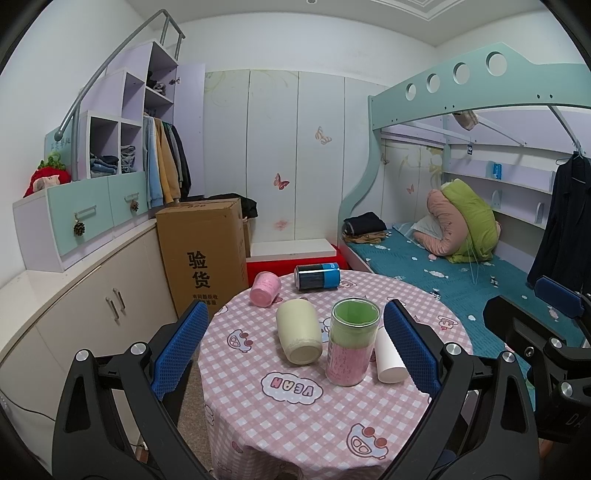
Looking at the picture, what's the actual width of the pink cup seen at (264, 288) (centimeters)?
6.3 centimeters.
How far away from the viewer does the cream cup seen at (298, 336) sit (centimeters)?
33.5 centimeters.
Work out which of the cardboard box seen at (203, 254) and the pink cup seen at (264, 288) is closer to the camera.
The pink cup.
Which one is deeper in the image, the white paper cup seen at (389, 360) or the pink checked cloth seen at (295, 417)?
The white paper cup.
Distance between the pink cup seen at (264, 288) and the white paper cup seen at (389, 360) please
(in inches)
12.4 inches.
